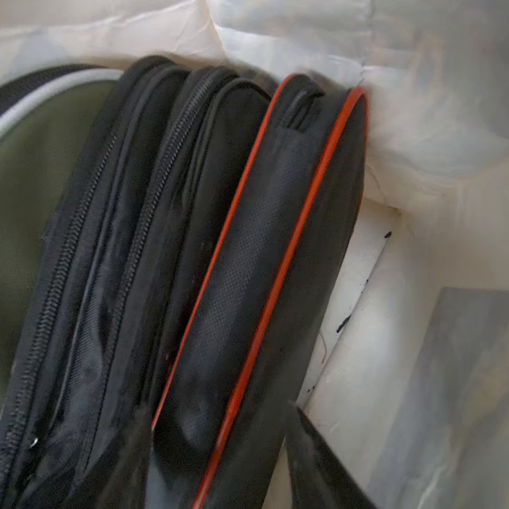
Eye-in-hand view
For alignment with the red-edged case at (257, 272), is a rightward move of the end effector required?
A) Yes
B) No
A
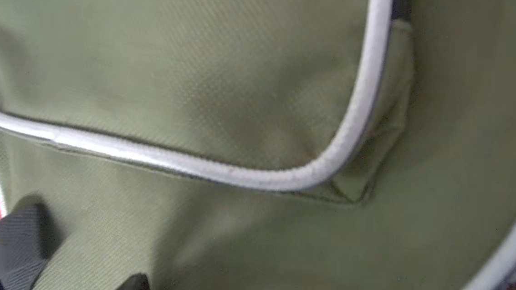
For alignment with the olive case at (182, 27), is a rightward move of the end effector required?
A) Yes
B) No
B
